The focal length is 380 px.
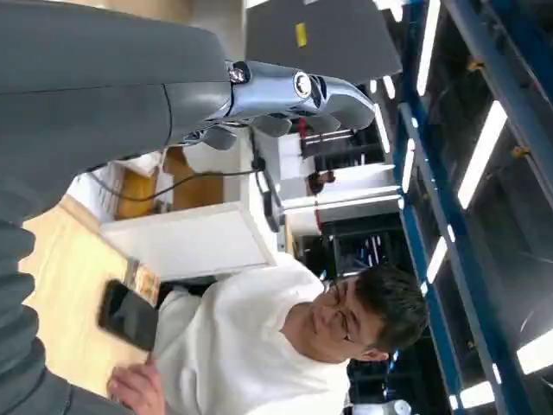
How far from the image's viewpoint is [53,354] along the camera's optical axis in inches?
18.22

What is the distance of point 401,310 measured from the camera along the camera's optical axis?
70.8 cm

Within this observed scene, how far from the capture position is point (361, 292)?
743 mm

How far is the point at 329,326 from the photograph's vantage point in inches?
30.45

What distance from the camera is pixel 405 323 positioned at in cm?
71.0

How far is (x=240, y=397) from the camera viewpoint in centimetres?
82.0

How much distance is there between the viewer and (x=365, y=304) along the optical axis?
0.730 m

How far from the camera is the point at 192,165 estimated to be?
0.843m

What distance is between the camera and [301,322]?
0.870 meters

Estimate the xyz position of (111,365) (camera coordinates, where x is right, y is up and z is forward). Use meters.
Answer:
(-0.255, -0.244, 0.576)
